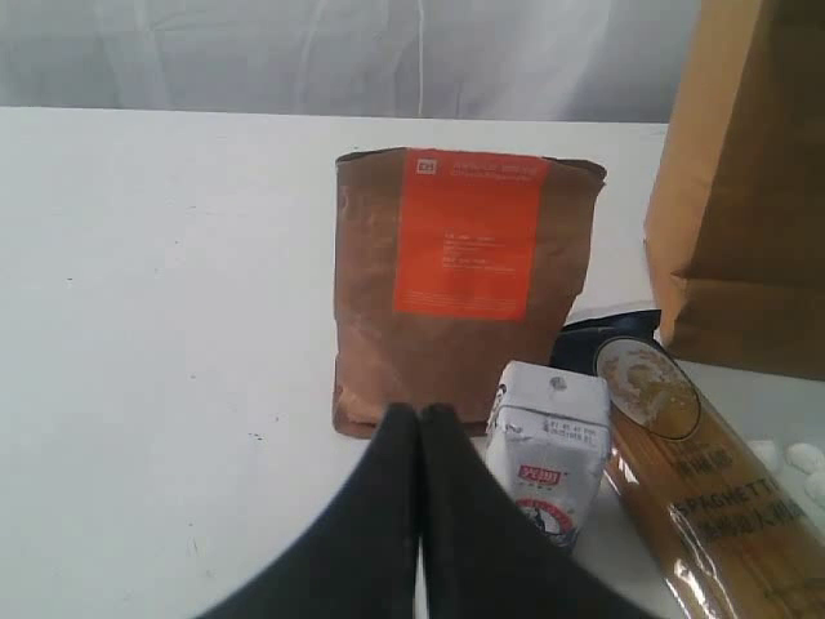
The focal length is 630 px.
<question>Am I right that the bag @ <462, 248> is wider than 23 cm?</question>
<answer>no</answer>
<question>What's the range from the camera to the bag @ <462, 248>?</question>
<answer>About 30.2 cm.</answer>
